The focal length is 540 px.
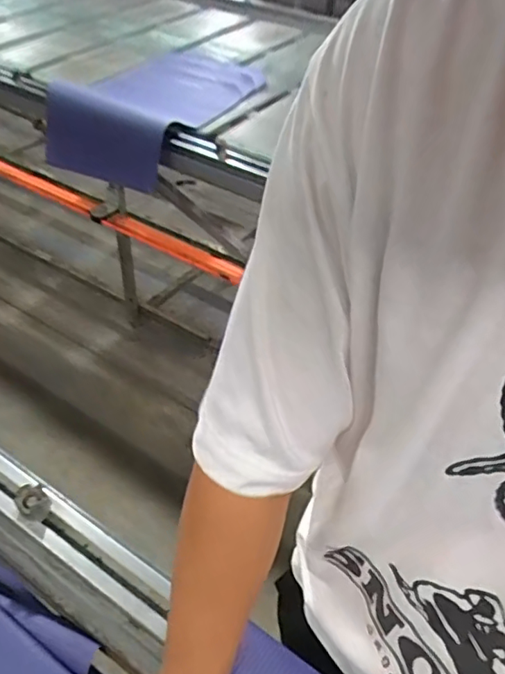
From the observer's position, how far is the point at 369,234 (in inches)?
10.40

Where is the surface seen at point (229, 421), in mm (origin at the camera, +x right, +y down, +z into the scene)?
(-15, 56, 347)

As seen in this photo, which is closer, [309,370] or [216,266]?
[309,370]

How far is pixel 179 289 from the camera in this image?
87.59 inches

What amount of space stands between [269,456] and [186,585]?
145 mm

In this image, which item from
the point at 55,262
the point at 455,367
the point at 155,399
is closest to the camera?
the point at 455,367

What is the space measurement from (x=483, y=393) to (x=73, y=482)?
5.117 ft

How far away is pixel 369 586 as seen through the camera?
1.327ft

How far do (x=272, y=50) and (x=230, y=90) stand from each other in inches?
9.02

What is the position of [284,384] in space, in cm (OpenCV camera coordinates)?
(1.8, 2.9, 32.3)

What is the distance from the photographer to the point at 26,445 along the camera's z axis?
5.484ft

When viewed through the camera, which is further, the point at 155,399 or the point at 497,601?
the point at 155,399

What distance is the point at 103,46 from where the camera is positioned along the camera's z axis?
1965 mm

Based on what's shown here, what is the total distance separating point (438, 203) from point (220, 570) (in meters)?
0.31

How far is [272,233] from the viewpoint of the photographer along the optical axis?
1.010 feet

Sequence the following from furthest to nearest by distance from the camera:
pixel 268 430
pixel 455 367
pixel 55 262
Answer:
pixel 55 262 > pixel 268 430 > pixel 455 367

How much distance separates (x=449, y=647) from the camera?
331mm

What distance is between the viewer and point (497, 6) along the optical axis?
0.734 feet

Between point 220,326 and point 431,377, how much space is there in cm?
203.1

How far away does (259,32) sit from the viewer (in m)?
2.13

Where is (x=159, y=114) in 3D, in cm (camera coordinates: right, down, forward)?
(-28.8, -66.9, 173.5)

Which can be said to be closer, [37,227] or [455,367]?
[455,367]

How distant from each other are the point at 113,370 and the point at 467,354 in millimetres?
1701
